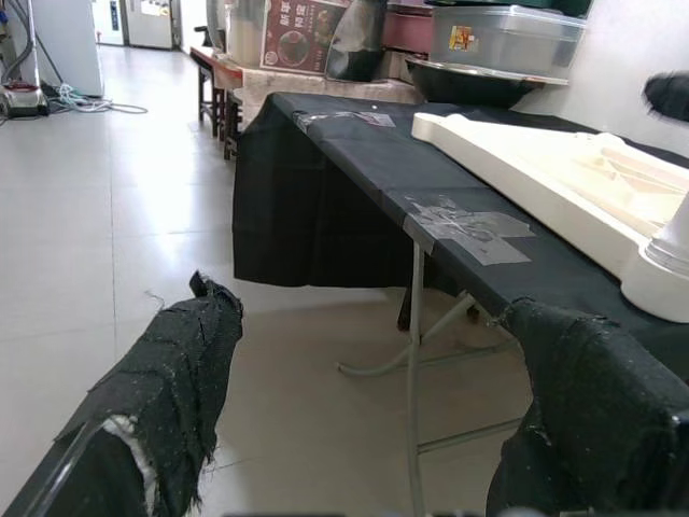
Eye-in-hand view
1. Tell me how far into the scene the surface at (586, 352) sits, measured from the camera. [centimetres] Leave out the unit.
7.5
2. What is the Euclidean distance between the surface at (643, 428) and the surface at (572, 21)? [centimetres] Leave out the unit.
133.0
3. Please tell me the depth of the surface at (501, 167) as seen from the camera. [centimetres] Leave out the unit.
54.7
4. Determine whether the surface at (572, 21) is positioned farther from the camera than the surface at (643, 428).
Yes.
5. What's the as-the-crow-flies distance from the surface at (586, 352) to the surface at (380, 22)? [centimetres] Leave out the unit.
148.9
